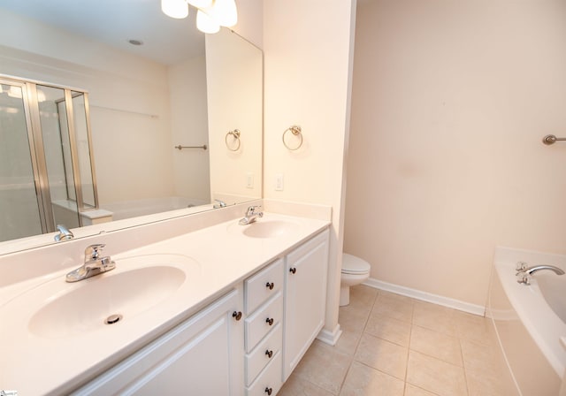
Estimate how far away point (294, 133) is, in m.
1.61
